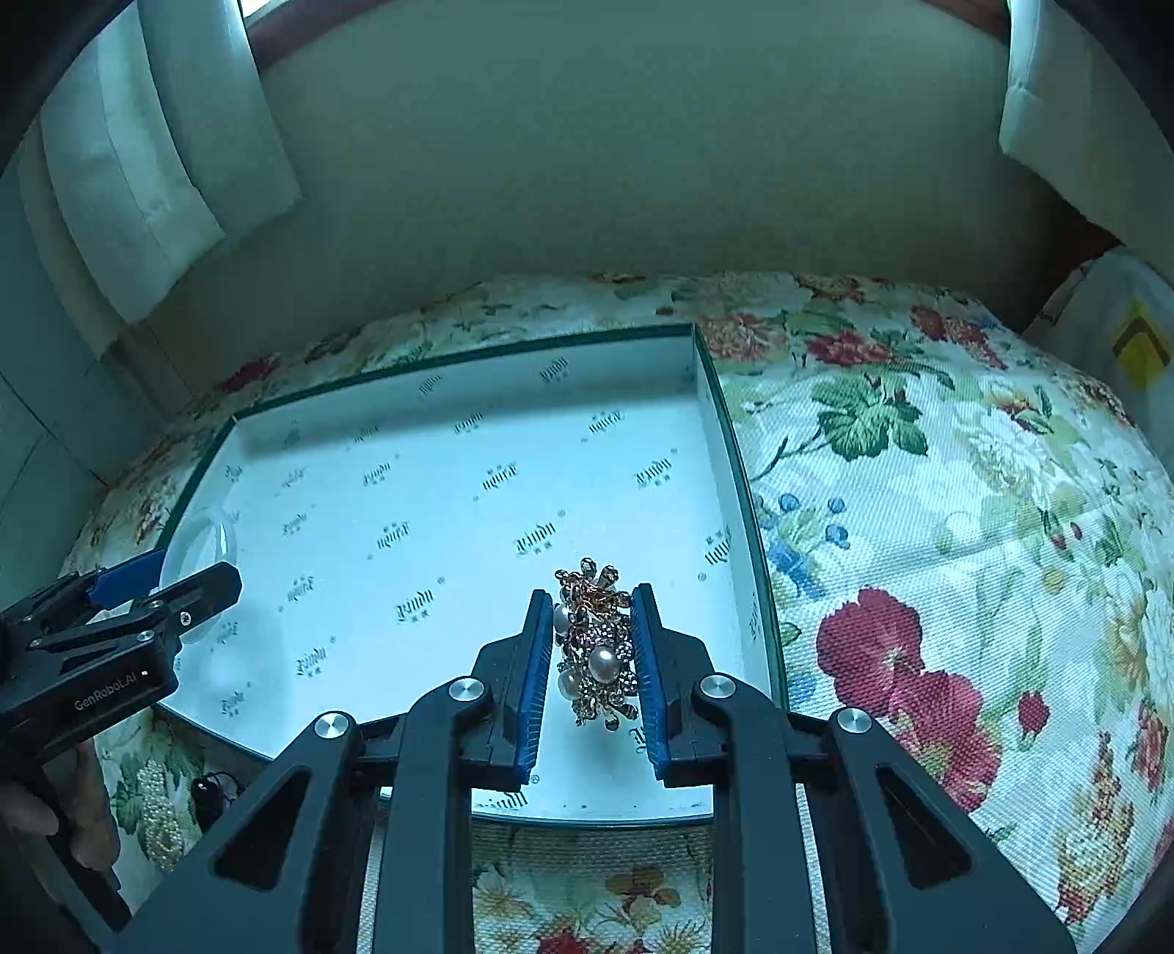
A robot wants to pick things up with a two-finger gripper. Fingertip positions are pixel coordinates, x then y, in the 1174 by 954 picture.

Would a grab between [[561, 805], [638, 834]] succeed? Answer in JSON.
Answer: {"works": false, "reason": "too_narrow"}

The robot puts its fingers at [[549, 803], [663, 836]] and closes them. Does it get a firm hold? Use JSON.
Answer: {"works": false, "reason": "too_narrow"}

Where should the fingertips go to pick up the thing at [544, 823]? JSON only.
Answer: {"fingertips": [[599, 782], [599, 858]]}

